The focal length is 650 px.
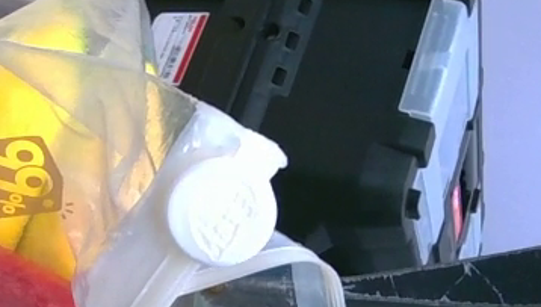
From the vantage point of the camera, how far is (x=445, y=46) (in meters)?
0.369

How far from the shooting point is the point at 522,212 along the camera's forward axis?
0.774m

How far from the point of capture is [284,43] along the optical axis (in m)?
0.385

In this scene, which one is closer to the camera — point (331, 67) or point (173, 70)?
point (331, 67)

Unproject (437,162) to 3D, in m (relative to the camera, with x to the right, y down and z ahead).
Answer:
(0.085, 0.006, 0.369)

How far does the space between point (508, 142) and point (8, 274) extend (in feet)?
2.348

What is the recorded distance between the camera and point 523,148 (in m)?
0.782

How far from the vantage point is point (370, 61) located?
0.373m

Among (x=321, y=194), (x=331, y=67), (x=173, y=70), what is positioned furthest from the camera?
(x=173, y=70)

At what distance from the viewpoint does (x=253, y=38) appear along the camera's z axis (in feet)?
1.259

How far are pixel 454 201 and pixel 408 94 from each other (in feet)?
0.332

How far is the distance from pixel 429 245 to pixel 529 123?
0.453m

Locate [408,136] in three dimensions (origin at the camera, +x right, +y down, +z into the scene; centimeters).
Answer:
(6.6, -0.7, 34.7)

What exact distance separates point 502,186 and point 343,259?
47.1 cm

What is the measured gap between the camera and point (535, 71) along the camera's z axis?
0.788m

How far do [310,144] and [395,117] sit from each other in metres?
0.043

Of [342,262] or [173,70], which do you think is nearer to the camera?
[342,262]

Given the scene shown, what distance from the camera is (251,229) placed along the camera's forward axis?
113 mm

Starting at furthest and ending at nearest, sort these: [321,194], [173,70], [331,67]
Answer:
[173,70], [331,67], [321,194]

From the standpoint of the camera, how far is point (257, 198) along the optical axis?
0.116 meters

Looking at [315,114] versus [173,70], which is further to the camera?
[173,70]

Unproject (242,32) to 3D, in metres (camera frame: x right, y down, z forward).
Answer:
(-0.018, -0.068, 0.388)

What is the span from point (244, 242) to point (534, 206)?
0.719 meters
